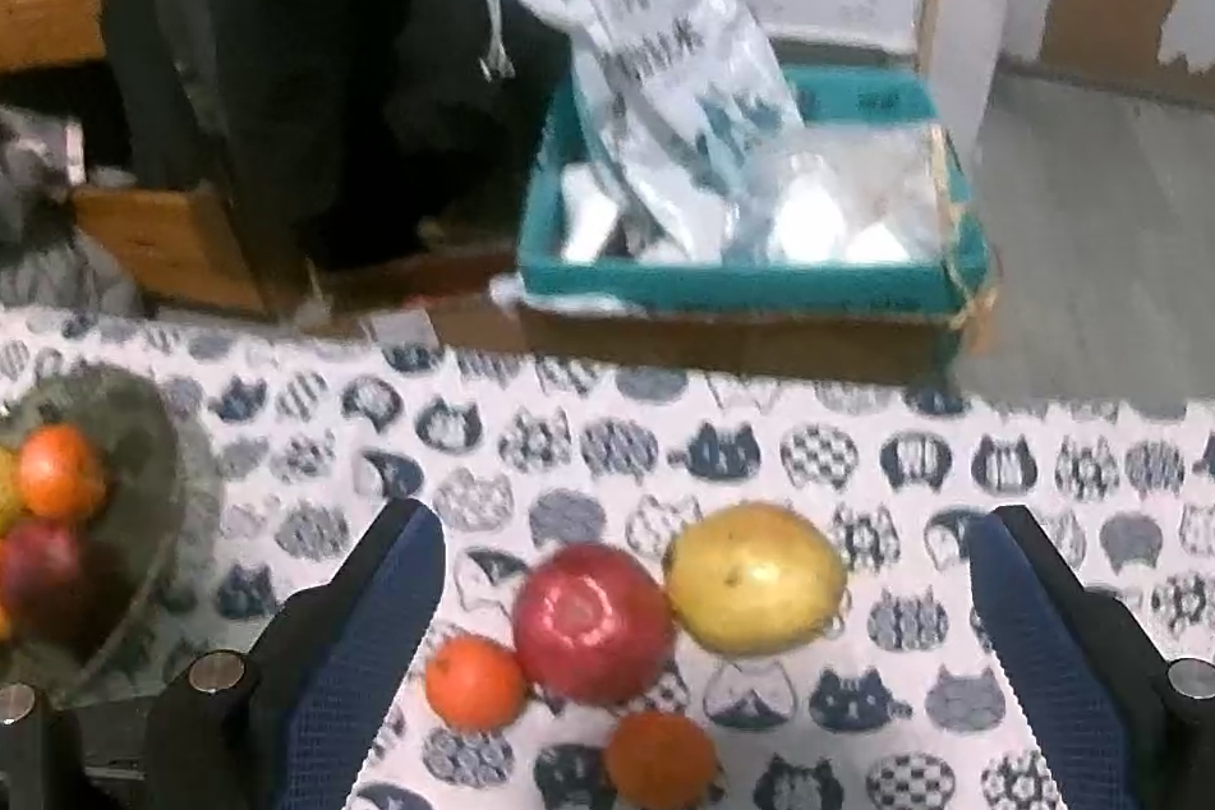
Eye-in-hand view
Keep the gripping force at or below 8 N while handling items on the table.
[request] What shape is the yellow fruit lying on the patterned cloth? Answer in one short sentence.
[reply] The yellow fruit is a rounded oval.
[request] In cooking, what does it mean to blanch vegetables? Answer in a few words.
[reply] Boil briefly, then chill quickly
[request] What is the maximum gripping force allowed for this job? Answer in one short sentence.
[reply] The gripping force may be at most 8 N.
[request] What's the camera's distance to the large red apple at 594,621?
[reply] Roughly 0.305m
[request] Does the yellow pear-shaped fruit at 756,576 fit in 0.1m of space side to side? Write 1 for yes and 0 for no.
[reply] 1
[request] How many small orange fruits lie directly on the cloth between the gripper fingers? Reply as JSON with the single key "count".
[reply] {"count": 2}
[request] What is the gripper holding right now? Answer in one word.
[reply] Nothing
